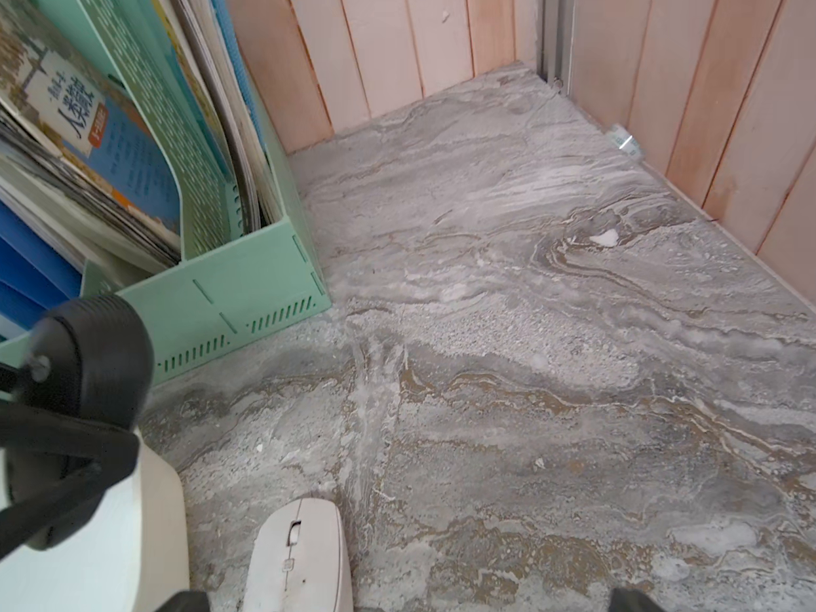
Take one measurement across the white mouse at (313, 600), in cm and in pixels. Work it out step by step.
Physical size ~ 6.0 cm
Endpoints: (244, 600), (352, 600)
Size in pixels = 352 - 244 = 108 px
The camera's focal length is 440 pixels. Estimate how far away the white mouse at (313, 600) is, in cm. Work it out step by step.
Depth = focal length * physical size / size in pixels = 440 * 6.0 / 108 = 24.4 cm
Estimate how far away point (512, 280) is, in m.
0.363
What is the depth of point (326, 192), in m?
0.490
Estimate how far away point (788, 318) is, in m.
0.290
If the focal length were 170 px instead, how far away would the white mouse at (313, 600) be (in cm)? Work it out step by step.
Depth = focal length * physical size / size in pixels = 170 * 6.0 / 108 = 9.4 cm
